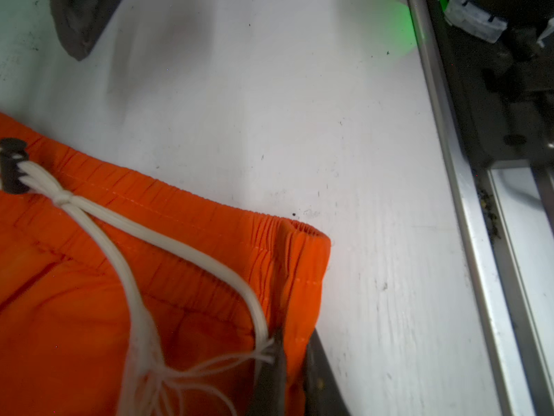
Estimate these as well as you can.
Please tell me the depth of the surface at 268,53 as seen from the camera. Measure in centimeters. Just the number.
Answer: 15.3
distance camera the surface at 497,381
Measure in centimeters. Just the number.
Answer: 9.3
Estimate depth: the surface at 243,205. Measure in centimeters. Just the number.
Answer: 12.8
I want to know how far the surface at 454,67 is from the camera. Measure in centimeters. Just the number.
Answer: 12.3
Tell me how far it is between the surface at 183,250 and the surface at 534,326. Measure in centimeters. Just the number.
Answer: 16.1
